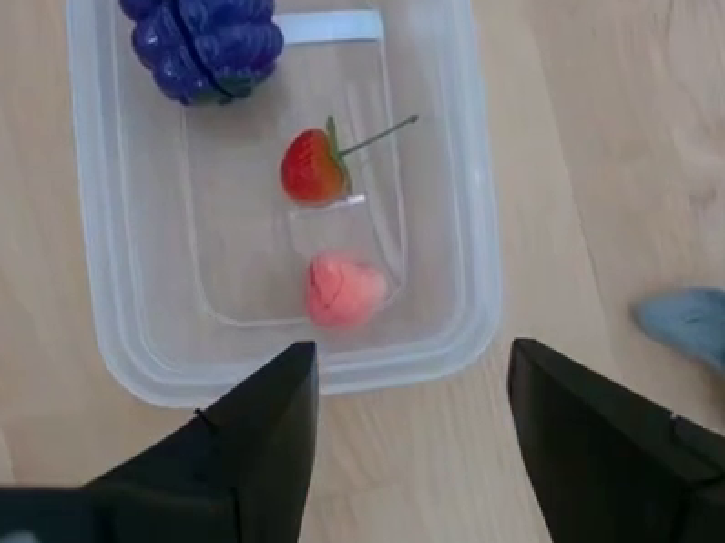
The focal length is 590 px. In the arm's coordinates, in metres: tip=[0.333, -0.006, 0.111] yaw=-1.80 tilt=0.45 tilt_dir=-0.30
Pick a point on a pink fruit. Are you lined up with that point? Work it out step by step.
Pink fruit: pixel (347, 281)
Where the gripper would land: (372, 337)
Offset right in the picture ≈ -0.010 m
Offset up in the picture ≈ 0.020 m
Picture right, in the arm's axes = (cos(yaw), sin(yaw)) = (cos(-1.80), sin(-1.80)) = (-0.227, -0.974)
Picture up, in the arm's axes = (-sin(yaw), cos(yaw)) = (0.974, -0.227)
Move = offset right × picture right + offset up × picture up = -0.010 × (-0.227, -0.974) + 0.020 × (0.974, -0.227) = (0.022, 0.005) m
Target = tip + move = (0.333, -0.006) + (0.022, 0.005) = (0.355, -0.001) m
Distance to move = √(0.022² + 0.005²) = 0.023 m
Lined up (within 0.02 m)? 0.023 ≥ 0.02, so no
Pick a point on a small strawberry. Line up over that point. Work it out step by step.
Small strawberry: pixel (314, 172)
Where the gripper would land: (372, 337)
Offset right in the picture ≈ -0.022 m
Offset up in the picture ≈ 0.060 m
Picture right, in the arm's axes = (cos(yaw), sin(yaw)) = (cos(-1.80), sin(-1.80)) = (-0.227, -0.974)
Picture up, in the arm's axes = (-sin(yaw), cos(yaw)) = (0.974, -0.227)
Move = offset right × picture right + offset up × picture up = -0.022 × (-0.227, -0.974) + 0.060 × (0.974, -0.227) = (0.063, 0.008) m
Target = tip + move = (0.333, -0.006) + (0.063, 0.008) = (0.396, 0.002) m
Distance to move = √(0.063² + 0.008²) = 0.064 m
Already lined up (within 0.02 m)? 0.064 ≥ 0.02, so no
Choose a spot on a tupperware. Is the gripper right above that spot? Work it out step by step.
Tupperware: pixel (201, 241)
Where the gripper would land: (372, 337)
Offset right in the picture ≈ -0.065 m
Offset up in the picture ≈ 0.036 m
Picture right, in the arm's axes = (cos(yaw), sin(yaw)) = (cos(-1.80), sin(-1.80)) = (-0.227, -0.974)
Picture up, in the arm's axes = (-sin(yaw), cos(yaw)) = (0.974, -0.227)
Move = offset right × picture right + offset up × picture up = -0.065 × (-0.227, -0.974) + 0.036 × (0.974, -0.227) = (0.050, 0.055) m
Target = tip + move = (0.333, -0.006) + (0.050, 0.055) = (0.383, 0.049) m
Distance to move = √(0.050² + 0.055²) = 0.074 m
Lined up (within 0.02 m)? 0.074 ≥ 0.02, so no
